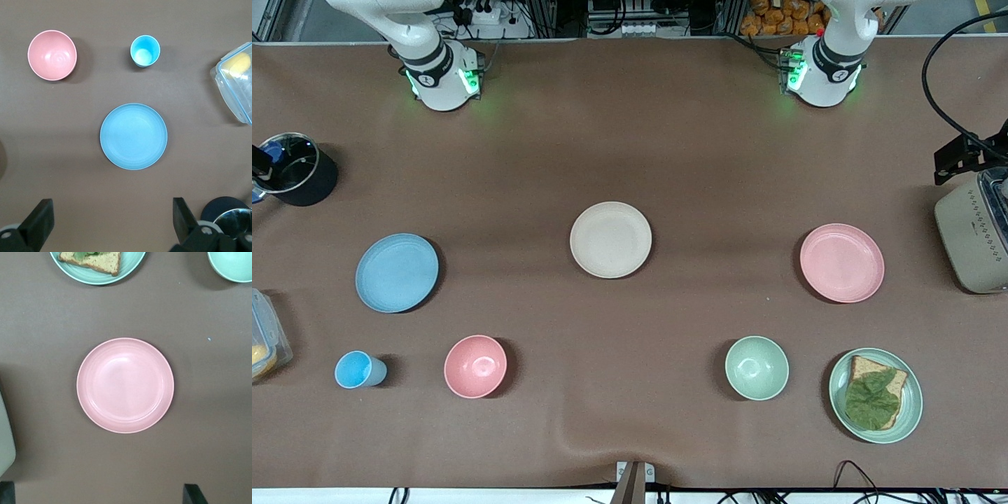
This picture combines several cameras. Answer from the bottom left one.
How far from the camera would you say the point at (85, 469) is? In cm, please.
63.7 centimeters

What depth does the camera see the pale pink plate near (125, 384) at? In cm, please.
60.2 centimeters

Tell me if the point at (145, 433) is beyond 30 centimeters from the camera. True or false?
True

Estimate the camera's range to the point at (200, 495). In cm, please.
13.3 centimeters

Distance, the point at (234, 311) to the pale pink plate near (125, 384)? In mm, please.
261 millimeters

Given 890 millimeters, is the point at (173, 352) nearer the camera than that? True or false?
True

